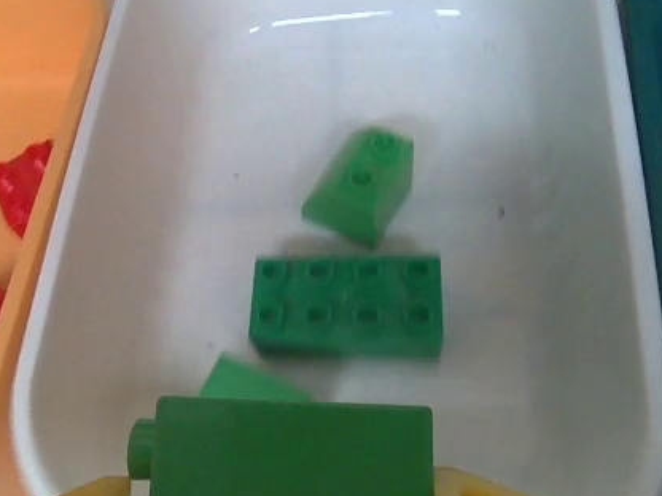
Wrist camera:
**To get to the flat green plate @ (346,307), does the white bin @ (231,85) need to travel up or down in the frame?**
down

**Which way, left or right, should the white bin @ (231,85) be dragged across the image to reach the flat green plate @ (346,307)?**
right

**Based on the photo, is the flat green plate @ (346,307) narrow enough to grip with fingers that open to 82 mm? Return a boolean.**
true

